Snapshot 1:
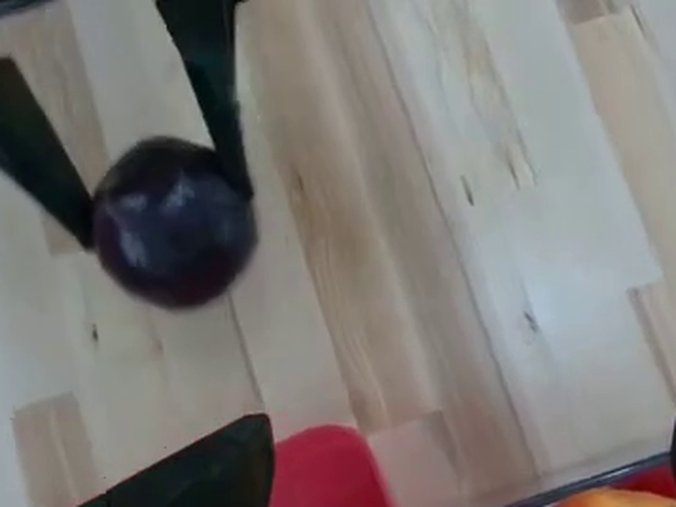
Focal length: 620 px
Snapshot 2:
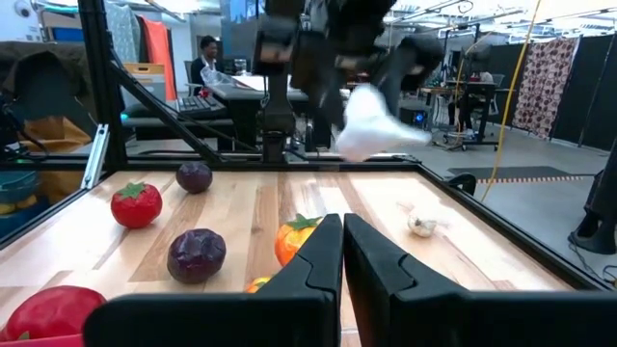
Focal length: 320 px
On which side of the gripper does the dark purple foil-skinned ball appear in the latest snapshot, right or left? left
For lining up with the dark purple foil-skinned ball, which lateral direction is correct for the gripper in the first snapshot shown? left
